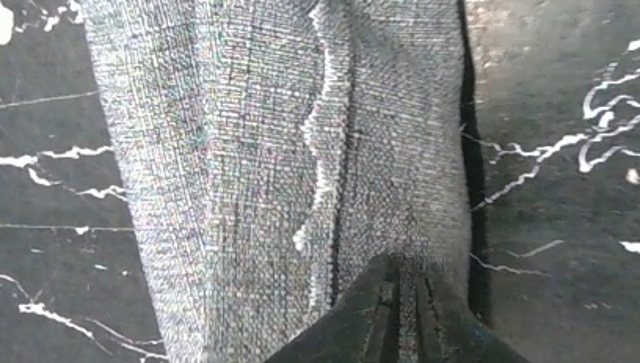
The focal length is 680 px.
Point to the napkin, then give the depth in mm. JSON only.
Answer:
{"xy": [265, 88], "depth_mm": 146}

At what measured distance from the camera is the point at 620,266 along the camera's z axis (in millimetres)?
161

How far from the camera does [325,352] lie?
0.302ft

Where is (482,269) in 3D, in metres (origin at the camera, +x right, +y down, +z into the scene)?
(0.043, 0.023, 0.175)

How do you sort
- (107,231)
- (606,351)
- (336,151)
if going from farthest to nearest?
(107,231) → (606,351) → (336,151)

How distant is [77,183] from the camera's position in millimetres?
213

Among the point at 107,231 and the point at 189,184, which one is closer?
the point at 189,184

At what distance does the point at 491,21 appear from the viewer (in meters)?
0.16

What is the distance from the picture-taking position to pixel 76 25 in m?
0.20

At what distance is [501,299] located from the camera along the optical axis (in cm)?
17.5

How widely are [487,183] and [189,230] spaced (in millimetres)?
73

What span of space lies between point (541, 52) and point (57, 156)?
0.471ft

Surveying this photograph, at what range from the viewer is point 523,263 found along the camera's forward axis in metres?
0.17

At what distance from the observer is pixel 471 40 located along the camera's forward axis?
16.2 cm

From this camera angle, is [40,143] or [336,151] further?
[40,143]

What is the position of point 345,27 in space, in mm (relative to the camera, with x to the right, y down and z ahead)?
(6, -33, 147)

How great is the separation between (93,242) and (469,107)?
123 millimetres
